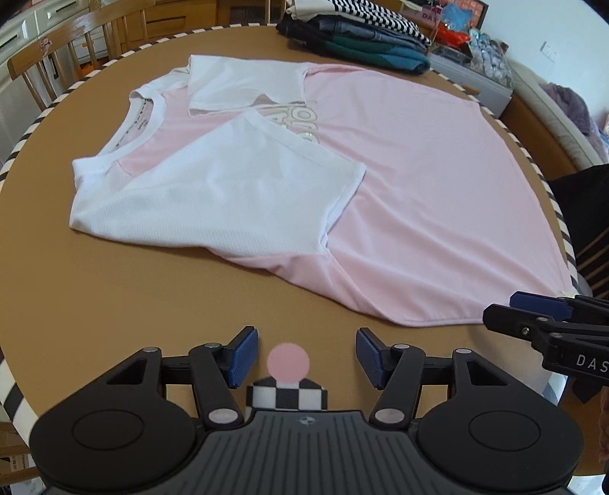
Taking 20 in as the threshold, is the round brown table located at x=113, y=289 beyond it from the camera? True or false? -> false
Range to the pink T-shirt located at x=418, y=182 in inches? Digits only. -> 10.8
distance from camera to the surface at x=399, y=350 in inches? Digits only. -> 3.9
